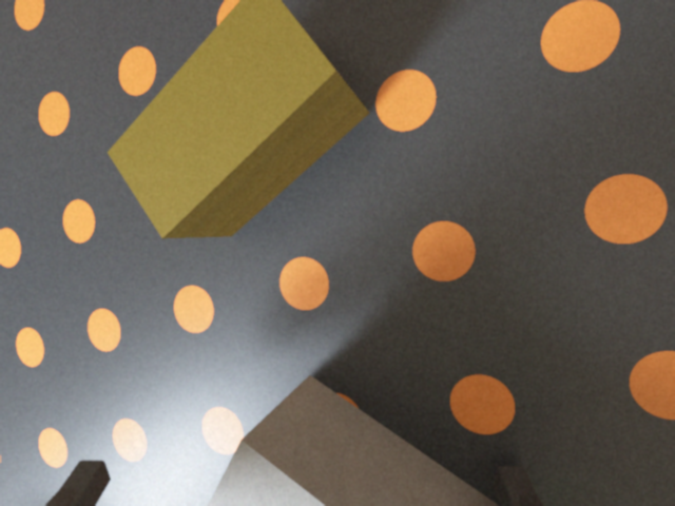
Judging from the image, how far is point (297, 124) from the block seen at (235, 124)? 1.3 cm
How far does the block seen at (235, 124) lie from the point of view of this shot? 8.1 cm
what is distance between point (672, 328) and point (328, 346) 8.0 cm
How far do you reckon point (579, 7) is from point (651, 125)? 3.0 cm
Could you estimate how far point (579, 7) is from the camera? 8.4 cm
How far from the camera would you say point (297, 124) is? 8.2 cm
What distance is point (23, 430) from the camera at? 15.0 cm
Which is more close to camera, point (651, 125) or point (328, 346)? point (651, 125)
